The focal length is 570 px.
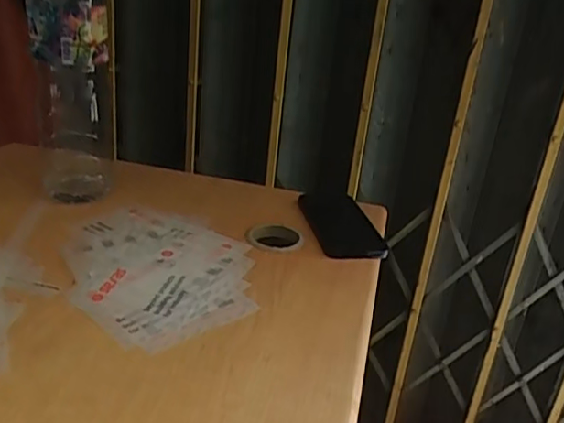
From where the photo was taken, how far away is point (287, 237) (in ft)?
2.25

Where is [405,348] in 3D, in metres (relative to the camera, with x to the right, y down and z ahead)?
(0.254, 0.283, 1.171)

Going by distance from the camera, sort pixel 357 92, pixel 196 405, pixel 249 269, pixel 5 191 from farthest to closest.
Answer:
1. pixel 357 92
2. pixel 5 191
3. pixel 249 269
4. pixel 196 405

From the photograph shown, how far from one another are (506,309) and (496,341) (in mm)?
85

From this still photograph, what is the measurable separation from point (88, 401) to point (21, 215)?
1.003ft

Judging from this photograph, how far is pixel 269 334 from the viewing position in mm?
495

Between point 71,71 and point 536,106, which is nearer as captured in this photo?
point 71,71

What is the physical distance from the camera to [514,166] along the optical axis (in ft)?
3.72

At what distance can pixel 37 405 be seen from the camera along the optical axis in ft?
1.31

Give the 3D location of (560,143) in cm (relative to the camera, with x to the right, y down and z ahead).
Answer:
(47.9, -11.7, 97.5)

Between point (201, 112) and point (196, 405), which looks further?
point (201, 112)

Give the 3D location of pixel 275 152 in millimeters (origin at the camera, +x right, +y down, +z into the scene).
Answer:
(-13, -108, 1035)

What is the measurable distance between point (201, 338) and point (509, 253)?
0.75 m

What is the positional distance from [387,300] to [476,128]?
1.221 feet

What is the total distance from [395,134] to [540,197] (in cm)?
28.1

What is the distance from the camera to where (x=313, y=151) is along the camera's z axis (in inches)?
41.46

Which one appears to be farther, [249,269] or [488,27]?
[488,27]

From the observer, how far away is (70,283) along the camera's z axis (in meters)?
0.53

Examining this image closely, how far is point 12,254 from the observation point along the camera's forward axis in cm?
56.6

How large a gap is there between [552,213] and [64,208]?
0.87m

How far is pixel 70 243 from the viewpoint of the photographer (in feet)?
1.96

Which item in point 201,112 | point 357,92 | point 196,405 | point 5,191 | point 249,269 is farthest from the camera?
point 201,112

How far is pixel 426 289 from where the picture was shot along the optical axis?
1.10m
